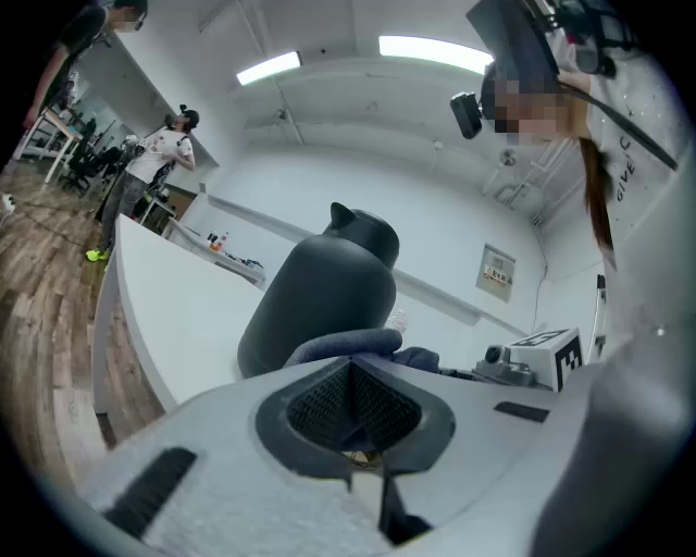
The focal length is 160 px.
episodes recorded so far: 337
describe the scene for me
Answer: It's a fisheye view of a white-walled workshop or lab with a wood-look floor and bright ceiling lights. A dark jug stands near a white table, just beyond a gripper in the foreground. A person wearing head-mounted gear is close by on the right, and other people are over on the left.
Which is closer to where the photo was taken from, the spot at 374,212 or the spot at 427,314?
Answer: spot at 427,314
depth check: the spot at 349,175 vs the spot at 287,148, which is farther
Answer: spot at 287,148
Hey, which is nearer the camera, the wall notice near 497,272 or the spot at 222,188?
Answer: wall notice near 497,272
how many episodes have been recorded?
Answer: 337 episodes
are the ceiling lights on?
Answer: Yes, the ceiling lights are on.
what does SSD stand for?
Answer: solid-state drive
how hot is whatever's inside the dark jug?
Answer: can't tell from a photo
